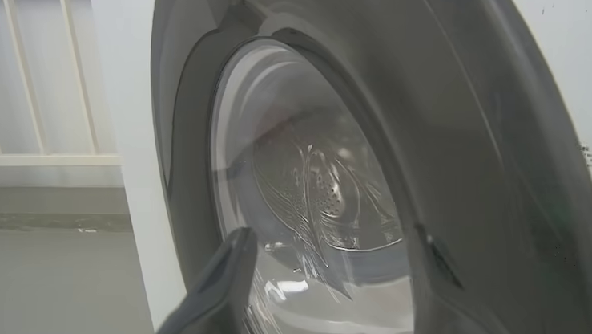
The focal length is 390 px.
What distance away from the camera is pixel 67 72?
151.8cm

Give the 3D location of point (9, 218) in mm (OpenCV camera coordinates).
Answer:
(-1109, 204, 1576)

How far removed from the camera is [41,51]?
4.930ft

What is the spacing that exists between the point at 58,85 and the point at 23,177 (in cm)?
47.2

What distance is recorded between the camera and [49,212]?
5.072ft

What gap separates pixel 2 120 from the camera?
1.595 m

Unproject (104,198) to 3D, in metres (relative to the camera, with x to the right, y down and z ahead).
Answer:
(-0.763, 0.133, 1.628)

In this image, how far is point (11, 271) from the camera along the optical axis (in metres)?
1.286

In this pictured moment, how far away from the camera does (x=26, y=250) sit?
4.688 ft

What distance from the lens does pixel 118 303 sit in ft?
3.561

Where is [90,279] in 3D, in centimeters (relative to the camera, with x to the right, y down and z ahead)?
(-62.9, 34.6, 122.1)

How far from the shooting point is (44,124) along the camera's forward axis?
5.219ft

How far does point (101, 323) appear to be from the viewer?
3.276ft
